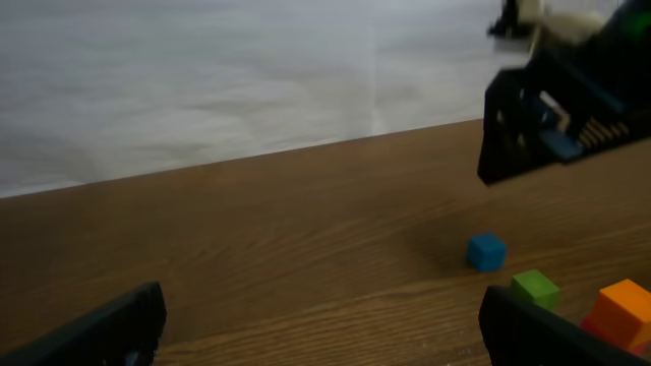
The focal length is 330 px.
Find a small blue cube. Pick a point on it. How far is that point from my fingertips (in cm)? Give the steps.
Where the fingertips would meet: pixel (319, 305), depth ≈ 9.6 cm
Small blue cube: pixel (486, 248), depth ≈ 32.8 cm
Ahead = object depth - fingertip depth = 32.8 - 9.6 = 23.2 cm
Right of the fingertips ≈ 16.8 cm
Down from the fingertips ≈ 2.9 cm
Total distance = sqrt(ahead^2 + right^2 + down^2) = sqrt(23.2^2 + 16.8^2 + 2.9^2) = 28.8 cm
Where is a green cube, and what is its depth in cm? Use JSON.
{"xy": [534, 289], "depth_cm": 27.9}
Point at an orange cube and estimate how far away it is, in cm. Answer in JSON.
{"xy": [620, 315], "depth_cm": 22.3}
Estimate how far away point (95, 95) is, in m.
0.533
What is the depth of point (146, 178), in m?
0.592
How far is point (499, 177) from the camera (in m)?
0.253
